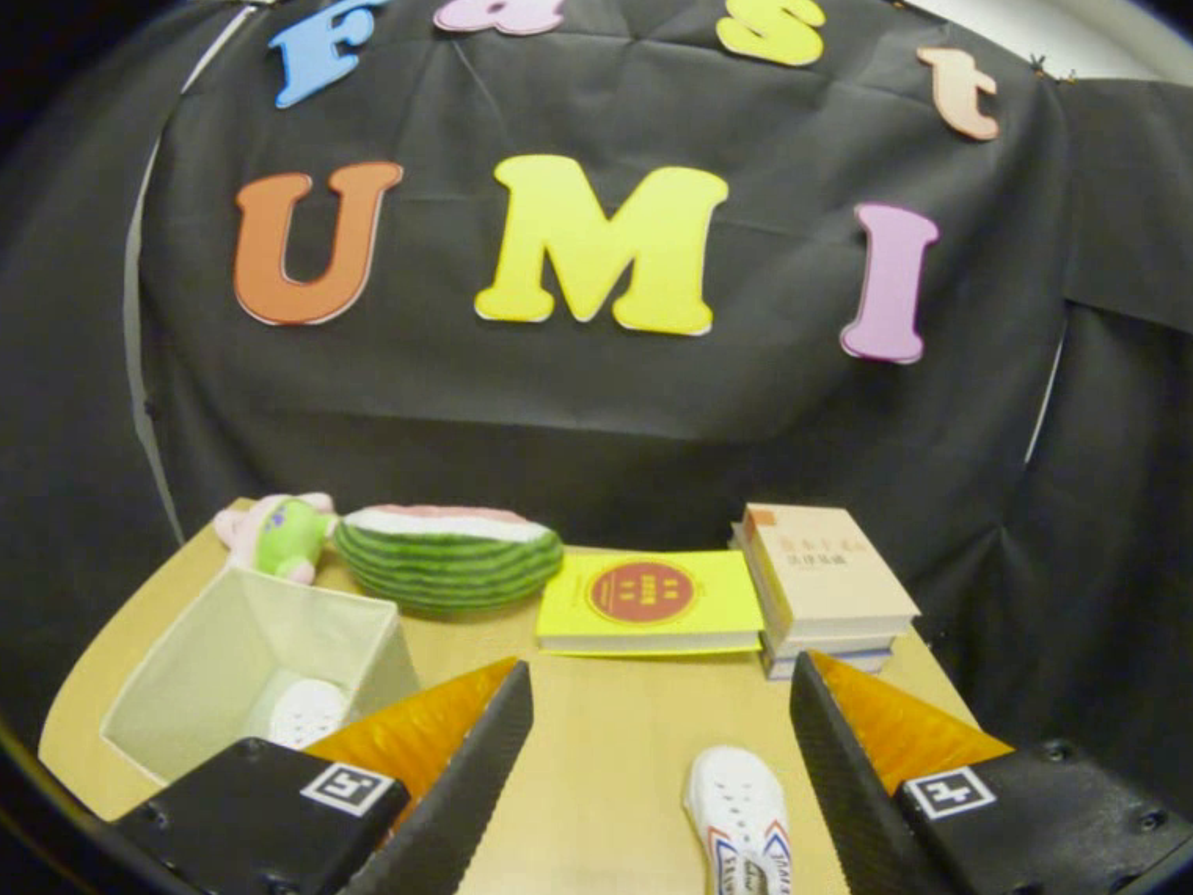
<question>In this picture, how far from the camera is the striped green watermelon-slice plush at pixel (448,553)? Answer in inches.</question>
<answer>20.7 in</answer>
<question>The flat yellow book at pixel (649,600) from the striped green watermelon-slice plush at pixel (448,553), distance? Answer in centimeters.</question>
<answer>24.9 cm</answer>
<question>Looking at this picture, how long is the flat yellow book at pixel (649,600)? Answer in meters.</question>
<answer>0.267 m</answer>
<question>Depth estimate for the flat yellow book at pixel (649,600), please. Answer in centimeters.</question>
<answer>60.0 cm</answer>
